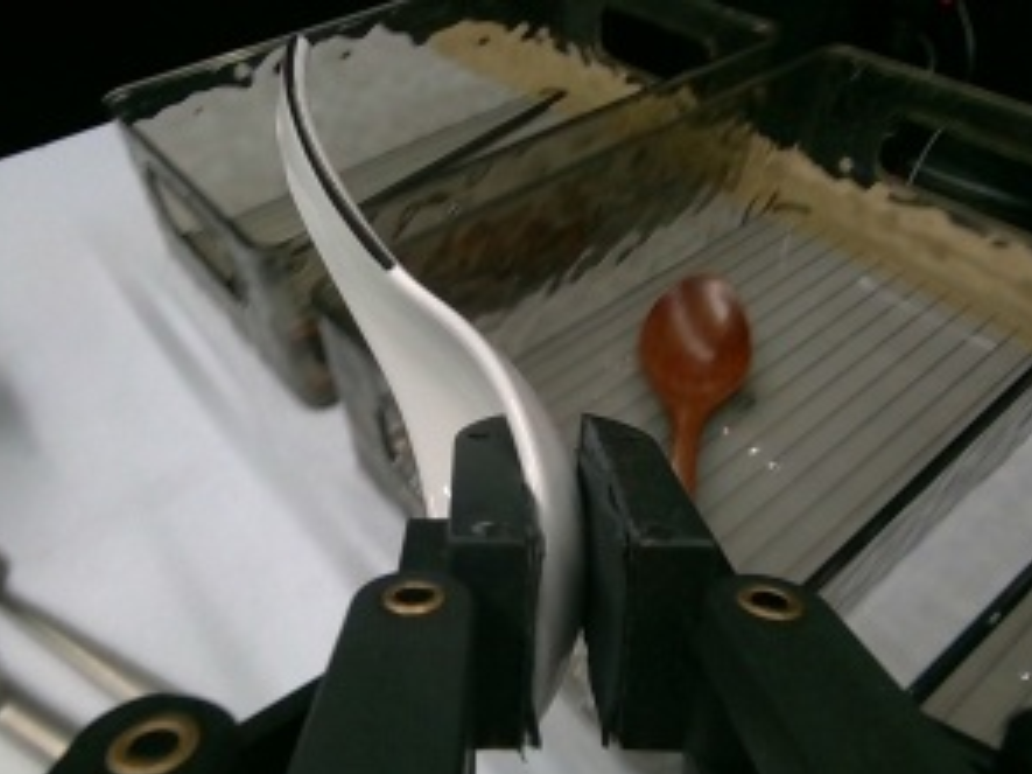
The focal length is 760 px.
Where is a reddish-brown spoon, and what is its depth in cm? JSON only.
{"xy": [694, 351], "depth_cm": 28.2}
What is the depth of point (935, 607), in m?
0.227
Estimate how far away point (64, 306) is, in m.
0.352
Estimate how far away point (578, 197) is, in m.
0.280
